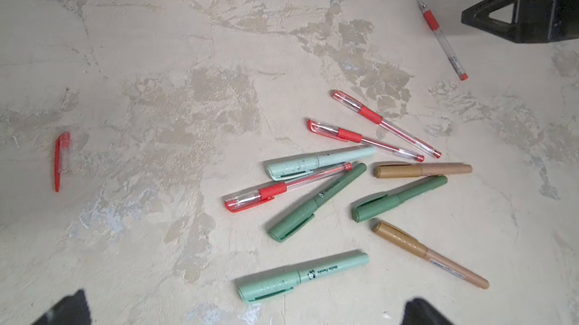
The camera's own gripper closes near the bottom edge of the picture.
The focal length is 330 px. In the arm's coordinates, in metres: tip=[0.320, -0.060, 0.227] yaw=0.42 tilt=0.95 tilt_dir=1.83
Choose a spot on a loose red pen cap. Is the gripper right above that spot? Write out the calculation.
Loose red pen cap: pixel (62, 161)
Going straight down, the gripper lands at: (187, 312)
Gap right in the image ≈ -0.123 m
Gap up in the image ≈ 0.117 m
Image right, in the arm's axes = (cos(yaw), sin(yaw)) = (cos(0.42), sin(0.42)) = (0.913, 0.408)
Image up, in the arm's axes = (-sin(yaw), cos(yaw)) = (-0.408, 0.913)
Move = gap right · image right + gap up · image up = -0.123 · (0.913, 0.408) + 0.117 · (-0.408, 0.913) = (-0.160, 0.057) m
New position = tip + move = (0.320, -0.060) + (-0.160, 0.057) = (0.160, -0.003) m
Distance to move = √((-0.160)² + 0.057²) = 0.170 m
Lined up (within 0.02 m)? 0.170 ≥ 0.02, so no
